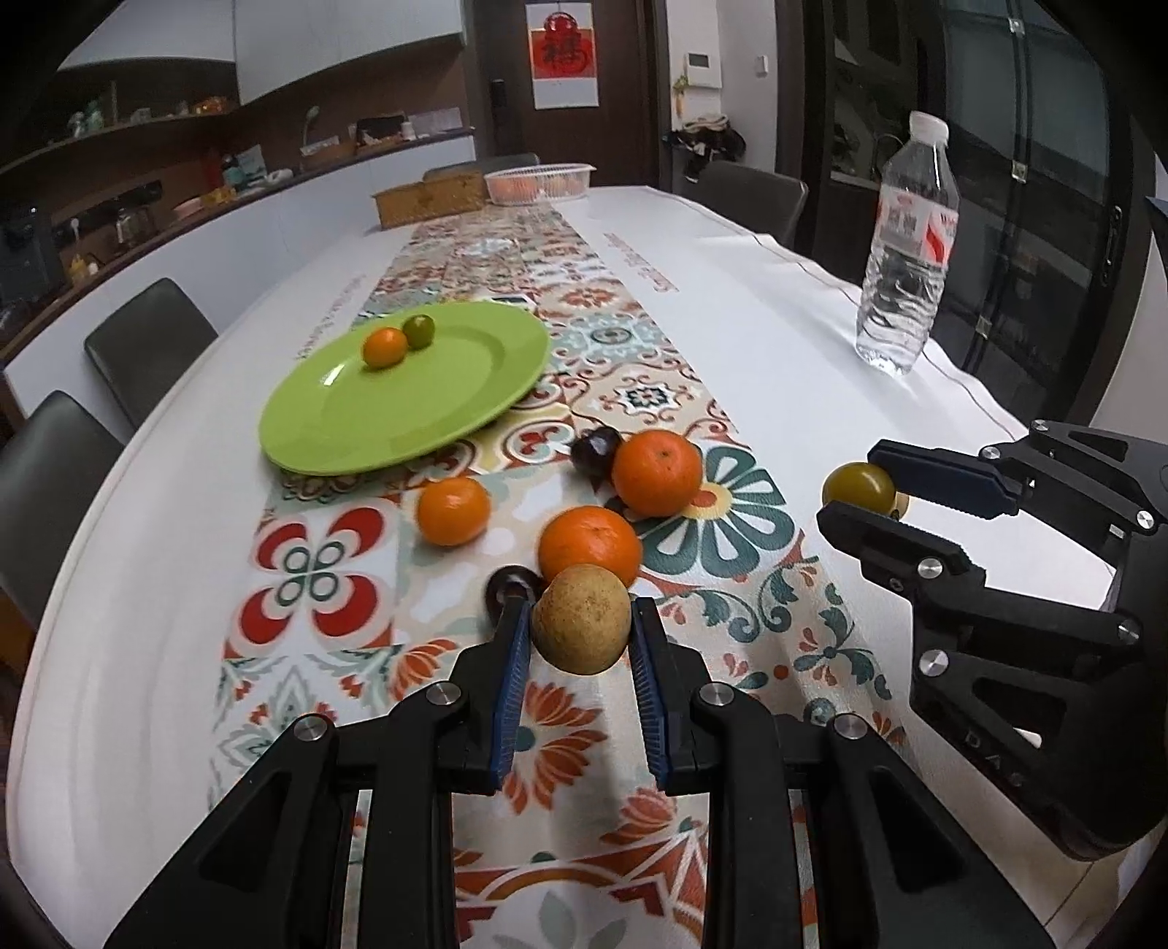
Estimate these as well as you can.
(1) Which way must the patterned table runner @ (350,614) move to reach the round tan-brown fruit @ (582,617), left or right?
Solution: right
(2) Horizontally in the photo, is the path from the round tan-brown fruit @ (582,617) to the green plate @ (338,417) to the right or to the left?
Solution: left
(3) Quick one: the round tan-brown fruit @ (582,617) narrower than 10 mm? Return a boolean.
Solution: false
(4) Compared with the brown box @ (460,193), is the green plate @ (338,417) closer to the camera or farther from it?
Solution: closer
